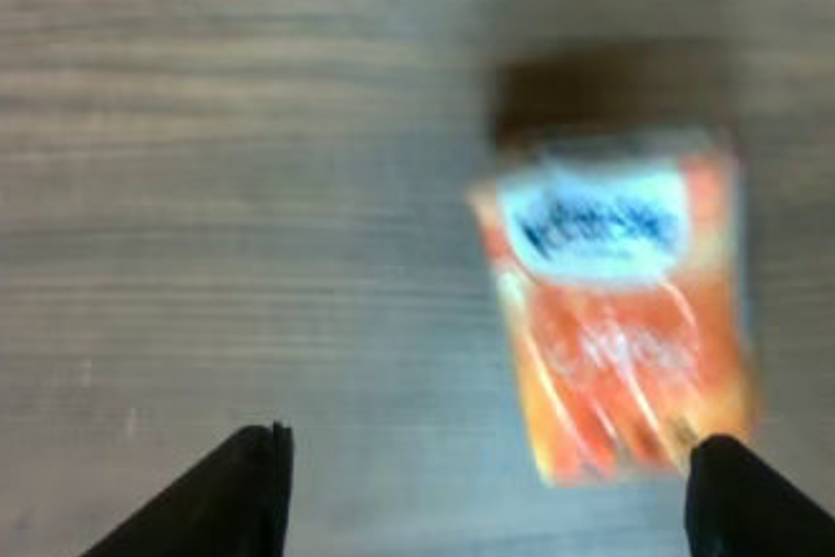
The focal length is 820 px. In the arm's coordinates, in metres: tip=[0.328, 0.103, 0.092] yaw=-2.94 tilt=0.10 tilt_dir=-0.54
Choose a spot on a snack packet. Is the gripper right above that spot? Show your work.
Snack packet: pixel (606, 213)
Where the gripper would land: (515, 226)
Gap right in the image ≈ 0.017 m
Gap up in the image ≈ 0.004 m
Image right, in the arm's axes = (cos(yaw), sin(yaw)) = (cos(-2.94), sin(-2.94)) = (-0.980, -0.200)
Image up, in the arm's axes = (-sin(yaw), cos(yaw)) = (0.200, -0.980)
Move = gap right * image right + gap up * image up = 0.017 * (-0.980, -0.200) + 0.004 * (0.200, -0.980) = (-0.016, -0.007) m
Target = tip + move = (0.328, 0.103) + (-0.016, -0.007) = (0.312, 0.096) m
Length of the move = sqrt((-0.016)^2 + (-0.007)^2) = 0.017 m
Lined up (within 0.02 m)? 0.017 < 0.02, so yes
